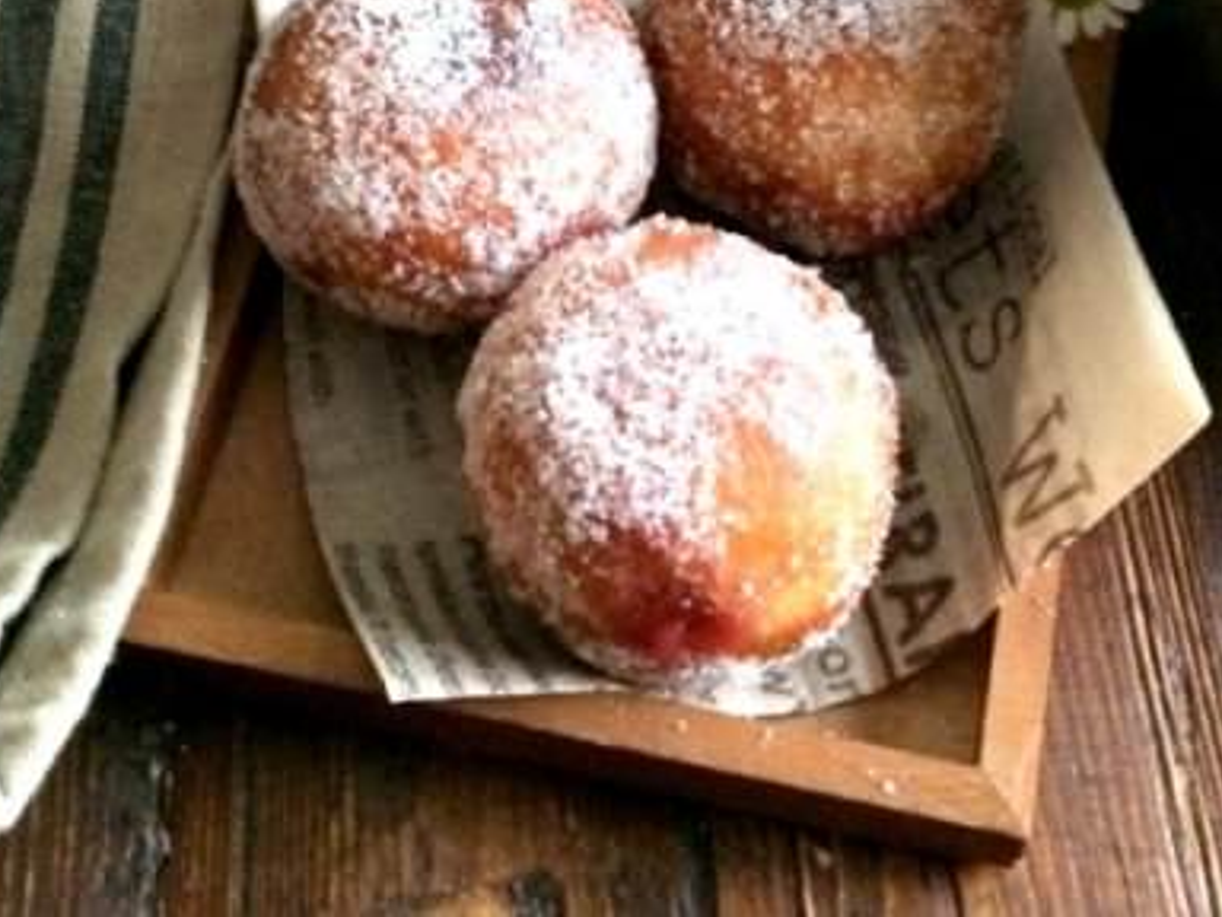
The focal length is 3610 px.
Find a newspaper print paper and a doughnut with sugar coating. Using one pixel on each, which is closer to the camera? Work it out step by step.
Newspaper print paper: pixel (953, 339), depth ≈ 60.6 cm
Doughnut with sugar coating: pixel (682, 453), depth ≈ 54.7 cm
Depths: 54.7 < 60.6
Answer: doughnut with sugar coating
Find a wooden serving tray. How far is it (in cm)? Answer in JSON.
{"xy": [243, 421], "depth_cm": 60.0}
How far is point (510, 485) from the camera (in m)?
0.555
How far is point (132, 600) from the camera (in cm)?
56.3
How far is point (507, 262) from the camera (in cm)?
57.9
